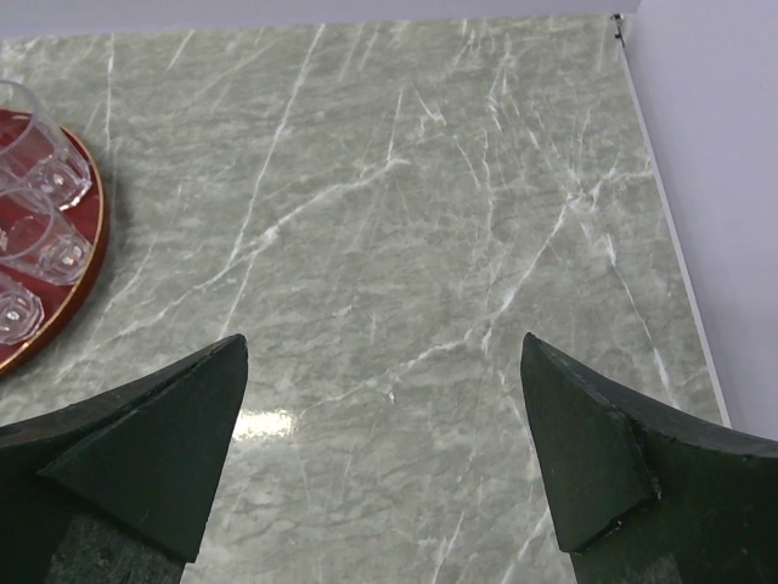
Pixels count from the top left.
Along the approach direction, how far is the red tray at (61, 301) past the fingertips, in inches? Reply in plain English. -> The forward offset of the red tray at (61, 301) from the gripper's fingertips along the approach axis is 7 in.
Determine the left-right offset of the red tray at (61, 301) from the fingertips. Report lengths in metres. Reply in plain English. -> To line the gripper up with the red tray at (61, 301), it needs to move 0.29 m left.
